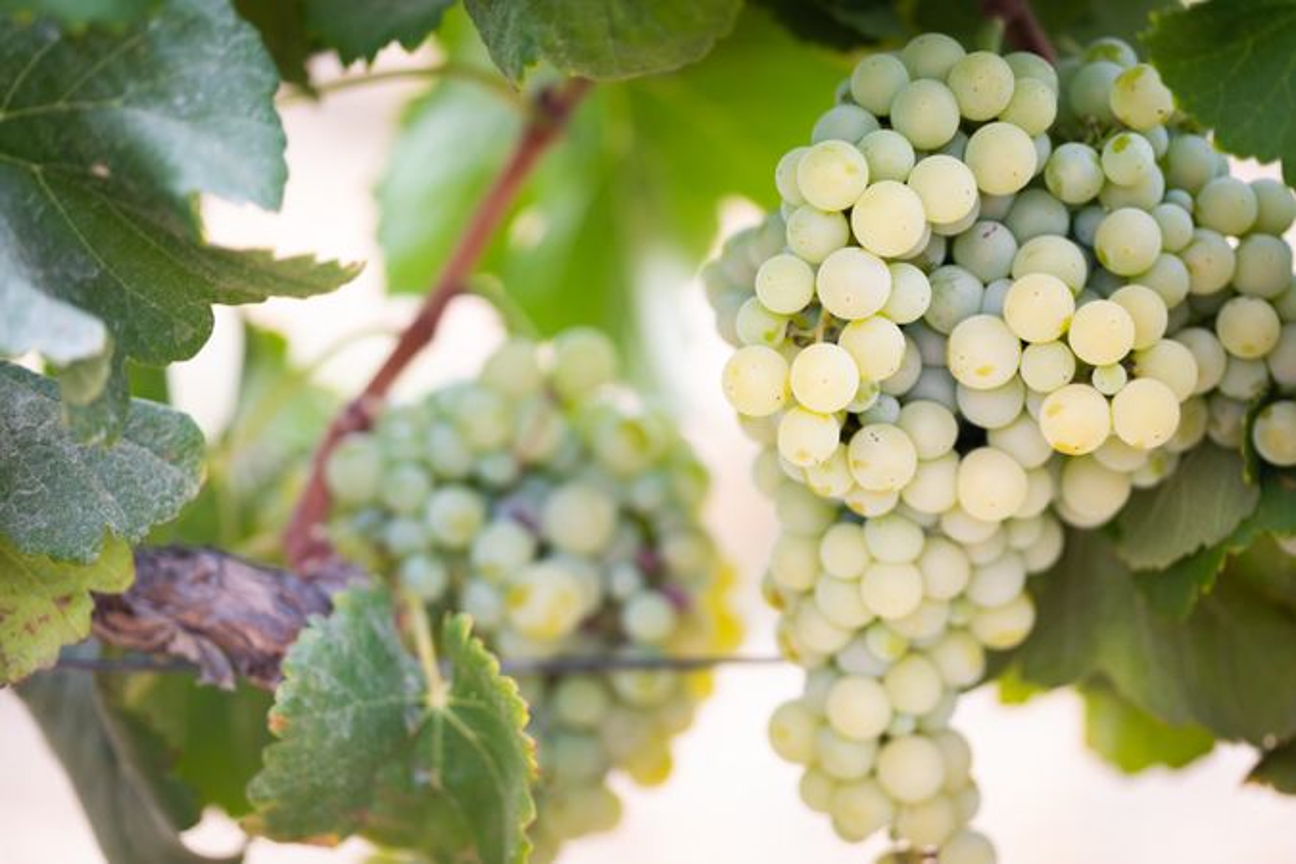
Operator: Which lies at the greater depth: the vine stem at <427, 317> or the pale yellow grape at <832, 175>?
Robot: vine stem
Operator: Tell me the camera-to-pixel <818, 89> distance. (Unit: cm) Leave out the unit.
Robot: 59.1
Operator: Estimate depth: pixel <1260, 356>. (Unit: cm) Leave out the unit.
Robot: 41.2
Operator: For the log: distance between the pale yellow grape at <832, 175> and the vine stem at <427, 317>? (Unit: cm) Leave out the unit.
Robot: 17.5
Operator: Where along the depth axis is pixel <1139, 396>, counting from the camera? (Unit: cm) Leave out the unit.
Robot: 39.5
